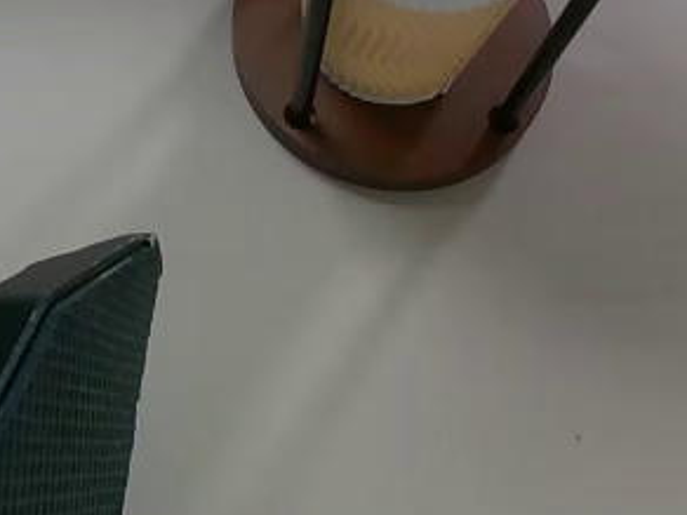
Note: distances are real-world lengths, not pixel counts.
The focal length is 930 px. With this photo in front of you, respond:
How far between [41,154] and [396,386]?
0.406ft

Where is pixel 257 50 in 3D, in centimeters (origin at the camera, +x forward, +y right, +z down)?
(27.8, -2.6, -6.3)

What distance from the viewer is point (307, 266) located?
0.905 ft

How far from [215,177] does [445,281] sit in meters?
0.076

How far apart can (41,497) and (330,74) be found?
20.6 cm

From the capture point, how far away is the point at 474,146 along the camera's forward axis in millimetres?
276

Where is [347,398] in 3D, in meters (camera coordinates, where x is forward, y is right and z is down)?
(0.267, 0.001, 0.039)

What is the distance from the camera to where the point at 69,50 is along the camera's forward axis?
28.4 cm

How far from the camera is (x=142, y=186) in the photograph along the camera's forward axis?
27.6 cm

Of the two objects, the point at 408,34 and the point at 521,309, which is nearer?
the point at 408,34

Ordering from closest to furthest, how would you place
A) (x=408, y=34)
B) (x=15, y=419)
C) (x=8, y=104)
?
(x=15, y=419) < (x=408, y=34) < (x=8, y=104)

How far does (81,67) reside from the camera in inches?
11.16

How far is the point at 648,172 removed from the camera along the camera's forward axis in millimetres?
298

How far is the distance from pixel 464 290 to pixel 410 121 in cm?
5.3

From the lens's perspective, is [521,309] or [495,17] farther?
[521,309]

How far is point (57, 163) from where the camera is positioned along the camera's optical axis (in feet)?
0.900

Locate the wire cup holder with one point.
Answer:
(396, 106)

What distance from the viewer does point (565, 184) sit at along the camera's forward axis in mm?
293
